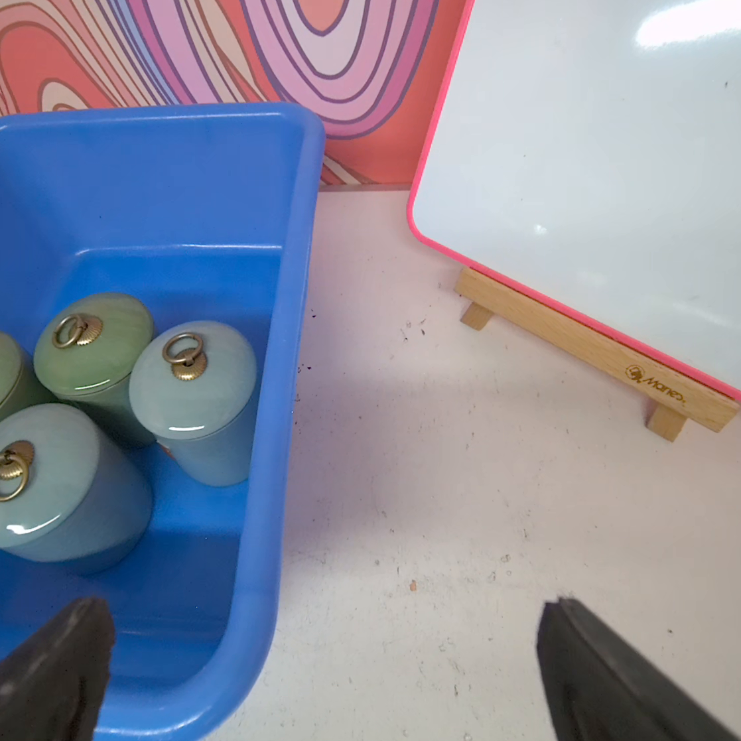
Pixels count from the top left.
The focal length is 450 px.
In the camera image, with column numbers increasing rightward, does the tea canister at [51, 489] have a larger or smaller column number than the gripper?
Smaller.
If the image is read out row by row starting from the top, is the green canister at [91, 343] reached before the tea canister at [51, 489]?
Yes.
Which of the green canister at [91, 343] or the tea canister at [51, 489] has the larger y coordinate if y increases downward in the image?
The tea canister.
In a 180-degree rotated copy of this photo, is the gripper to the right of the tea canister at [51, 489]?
No.
